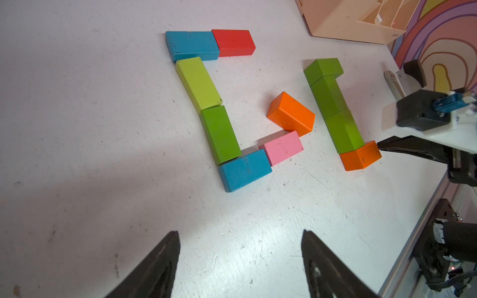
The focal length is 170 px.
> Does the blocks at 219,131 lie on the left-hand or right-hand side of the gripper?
Left.
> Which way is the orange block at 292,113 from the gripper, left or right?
Right.
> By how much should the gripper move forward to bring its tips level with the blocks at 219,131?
11.4 centimeters.
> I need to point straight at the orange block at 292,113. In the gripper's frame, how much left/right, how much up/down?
7.1 centimeters to the right and 2.5 centimeters up.
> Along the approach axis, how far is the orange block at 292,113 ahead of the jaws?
15.5 centimeters.
